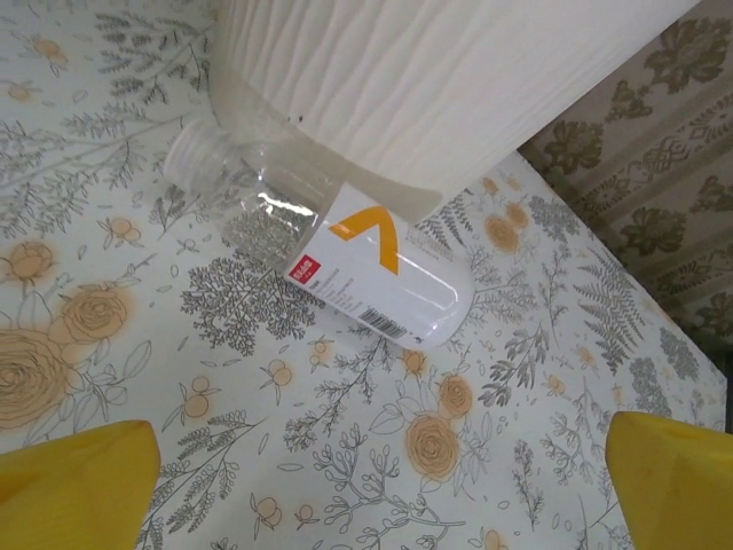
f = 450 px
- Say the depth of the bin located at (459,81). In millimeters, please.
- roughly 210 millimeters
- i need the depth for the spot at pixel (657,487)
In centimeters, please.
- roughly 7.7 centimeters
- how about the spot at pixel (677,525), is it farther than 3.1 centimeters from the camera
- yes
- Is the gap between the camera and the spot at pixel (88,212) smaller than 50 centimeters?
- yes
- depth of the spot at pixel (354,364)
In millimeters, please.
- roughly 276 millimeters
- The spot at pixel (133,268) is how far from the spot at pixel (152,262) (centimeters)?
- roughly 1.0 centimeters
